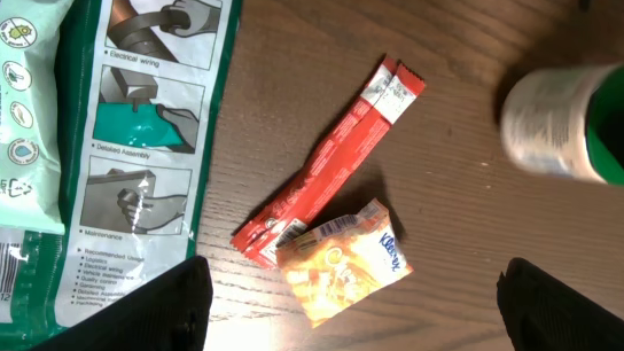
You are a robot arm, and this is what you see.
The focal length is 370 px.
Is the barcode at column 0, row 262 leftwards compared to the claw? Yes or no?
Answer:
Yes
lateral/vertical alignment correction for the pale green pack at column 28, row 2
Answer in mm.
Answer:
138 mm left; 58 mm up
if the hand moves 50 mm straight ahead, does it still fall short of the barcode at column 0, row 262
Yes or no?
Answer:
Yes
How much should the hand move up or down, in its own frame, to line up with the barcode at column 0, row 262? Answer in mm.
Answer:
65 mm down
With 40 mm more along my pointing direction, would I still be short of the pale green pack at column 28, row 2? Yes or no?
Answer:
Yes
